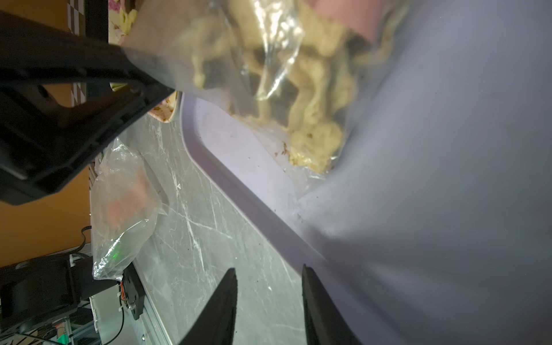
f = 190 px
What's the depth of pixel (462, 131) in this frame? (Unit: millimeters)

66

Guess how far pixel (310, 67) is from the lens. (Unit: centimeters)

6.8

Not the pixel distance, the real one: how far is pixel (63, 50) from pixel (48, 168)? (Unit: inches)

1.9

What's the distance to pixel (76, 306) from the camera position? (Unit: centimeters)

30.4

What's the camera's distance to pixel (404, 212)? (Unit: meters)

0.080

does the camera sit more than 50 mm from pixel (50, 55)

Yes.

